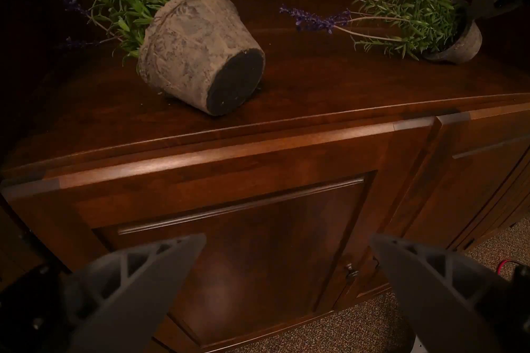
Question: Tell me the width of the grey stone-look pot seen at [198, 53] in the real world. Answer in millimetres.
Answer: 92 mm

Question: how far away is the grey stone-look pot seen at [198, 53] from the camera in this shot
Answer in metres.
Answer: 0.168 m

